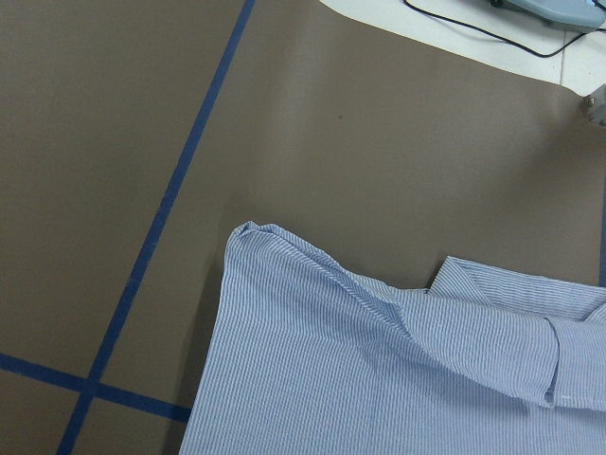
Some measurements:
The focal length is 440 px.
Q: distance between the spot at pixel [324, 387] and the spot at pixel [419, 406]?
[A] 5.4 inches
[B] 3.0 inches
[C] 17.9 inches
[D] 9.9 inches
B
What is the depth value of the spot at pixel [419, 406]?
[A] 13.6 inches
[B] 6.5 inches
A
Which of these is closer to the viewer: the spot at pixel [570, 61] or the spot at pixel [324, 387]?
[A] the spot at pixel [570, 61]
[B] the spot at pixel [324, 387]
B
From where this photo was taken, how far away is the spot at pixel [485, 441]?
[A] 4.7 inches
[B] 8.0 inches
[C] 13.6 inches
C
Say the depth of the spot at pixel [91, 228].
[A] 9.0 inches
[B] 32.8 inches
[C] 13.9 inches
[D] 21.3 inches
C
